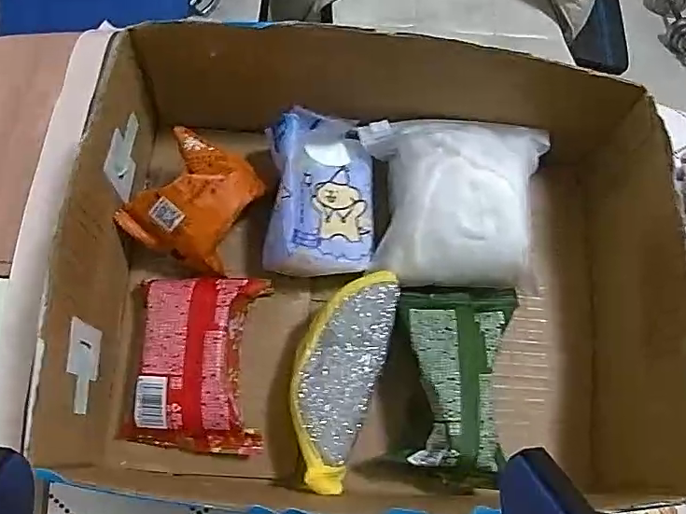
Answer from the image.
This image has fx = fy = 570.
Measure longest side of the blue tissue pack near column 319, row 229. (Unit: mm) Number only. 100
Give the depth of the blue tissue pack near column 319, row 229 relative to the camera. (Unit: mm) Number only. 337
